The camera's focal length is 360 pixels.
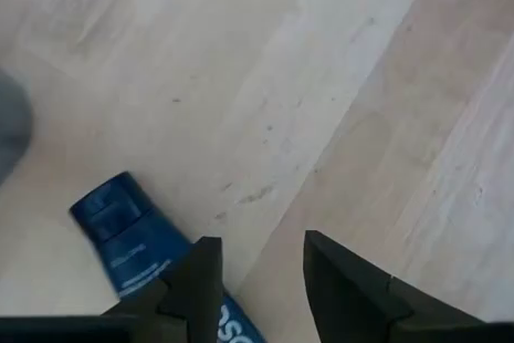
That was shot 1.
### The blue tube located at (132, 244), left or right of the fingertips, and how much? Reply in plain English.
The horizontal offset in the image from the tool tip to the blue tube located at (132, 244) is 47 millimeters left.

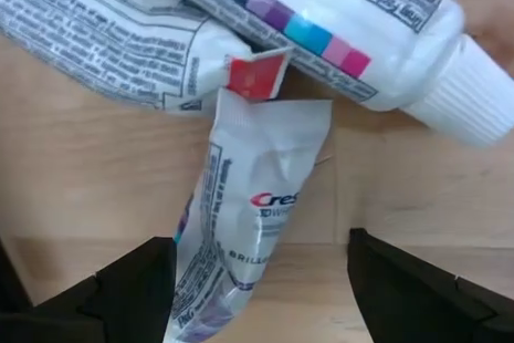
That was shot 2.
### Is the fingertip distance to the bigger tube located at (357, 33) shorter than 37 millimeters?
No

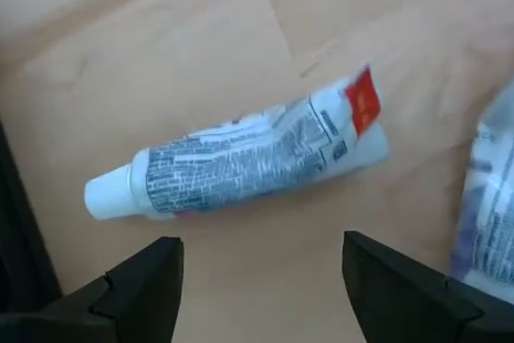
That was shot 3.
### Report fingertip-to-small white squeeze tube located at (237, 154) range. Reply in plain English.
Right now, the small white squeeze tube located at (237, 154) is 29 millimeters from the gripper tips.

